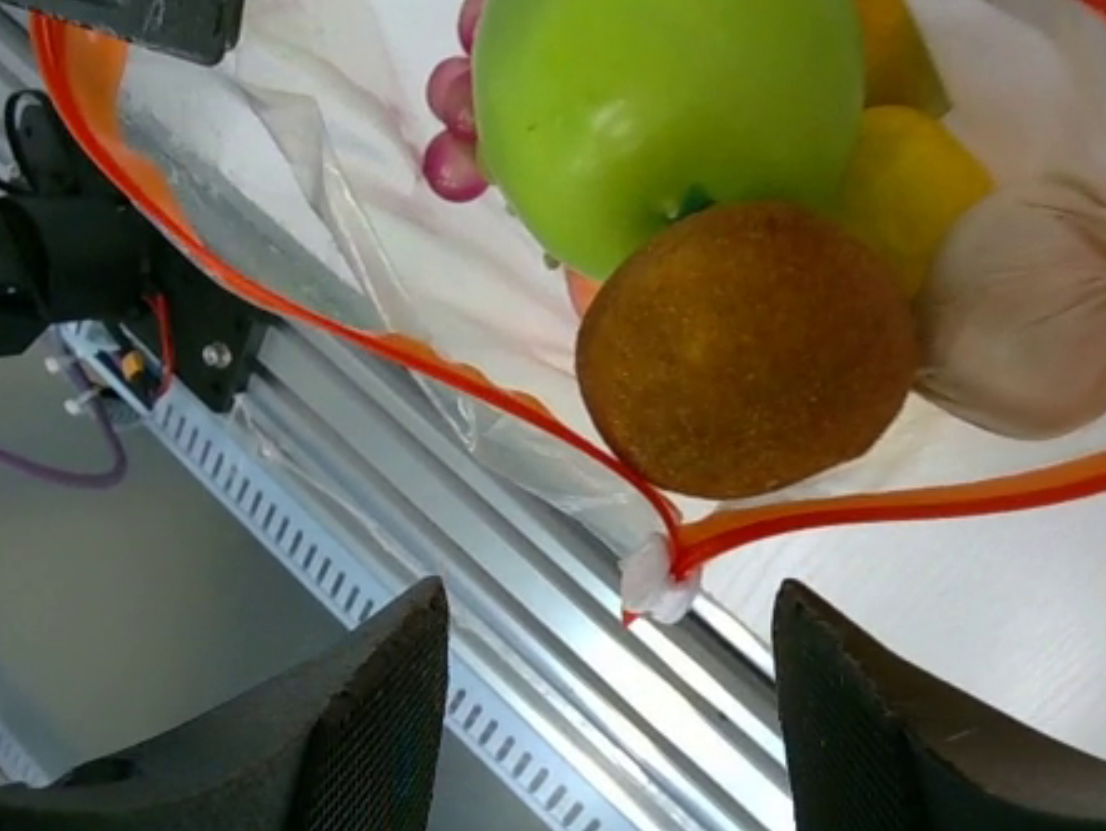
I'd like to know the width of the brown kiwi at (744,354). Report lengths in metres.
0.054 metres
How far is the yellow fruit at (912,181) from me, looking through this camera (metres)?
0.190 metres
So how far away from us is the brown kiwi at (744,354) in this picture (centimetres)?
15.6 centimetres
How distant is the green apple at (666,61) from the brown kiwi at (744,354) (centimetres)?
5.3 centimetres
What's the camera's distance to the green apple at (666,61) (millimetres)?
167 millimetres
